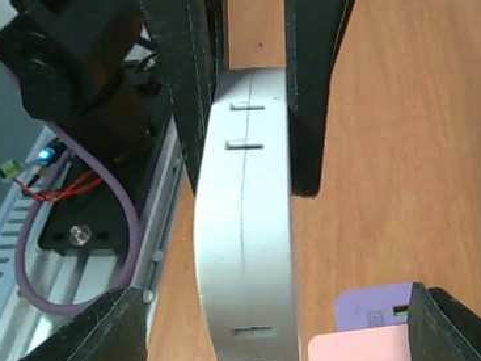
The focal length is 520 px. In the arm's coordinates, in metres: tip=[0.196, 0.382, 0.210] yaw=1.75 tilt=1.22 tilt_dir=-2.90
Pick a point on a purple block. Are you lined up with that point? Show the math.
Purple block: at (379, 306)
Where the gripper would land if lowered straight down: (276, 315)
Offset right in the picture ~ 0.026 m
Offset up in the picture ~ 0.077 m
Picture right, in the arm's axes = (cos(yaw), sin(yaw)) = (cos(1.75), sin(1.75)) = (-0.178, 0.984)
Picture up, in the arm's axes = (-sin(yaw), cos(yaw)) = (-0.984, -0.178)
Move = offset right * picture right + offset up * picture up = 0.026 * (-0.178, 0.984) + 0.077 * (-0.984, -0.178) = (-0.080, 0.012) m
Target = tip + move = (0.196, 0.382) + (-0.080, 0.012) = (0.116, 0.394) m
Distance to move = sqrt((-0.080)**2 + 0.012**2) = 0.081 m
Lined up (within 0.02 m)? 0.081 >= 0.02, so no
